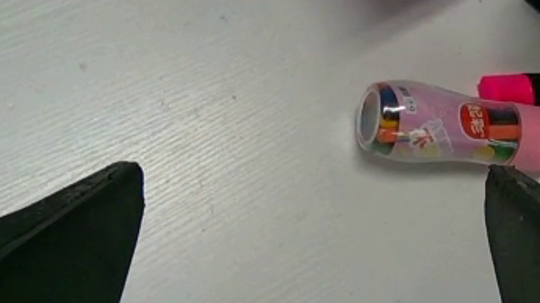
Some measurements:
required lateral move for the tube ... right
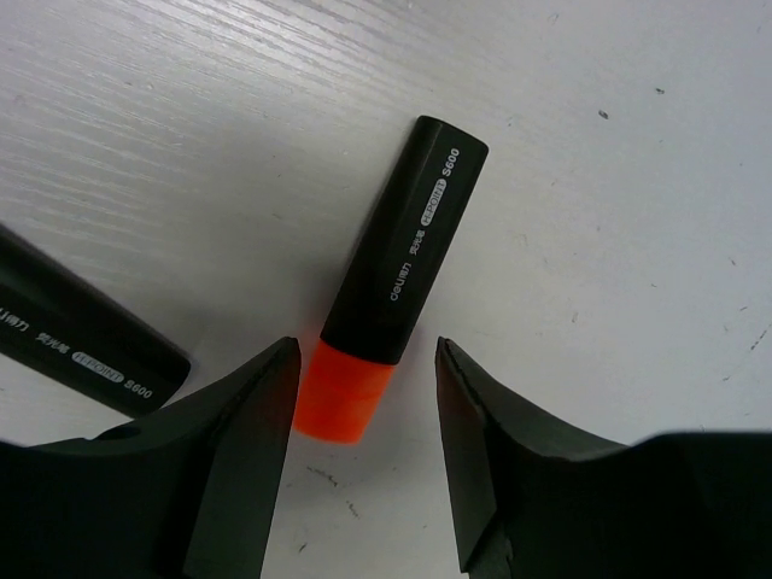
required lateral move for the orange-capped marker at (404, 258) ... right
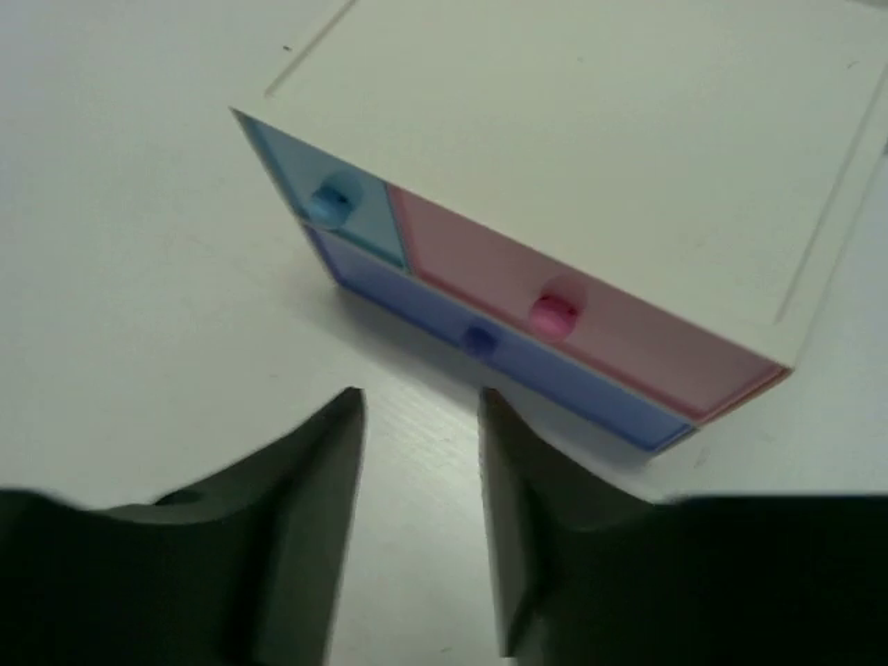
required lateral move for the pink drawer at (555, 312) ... right
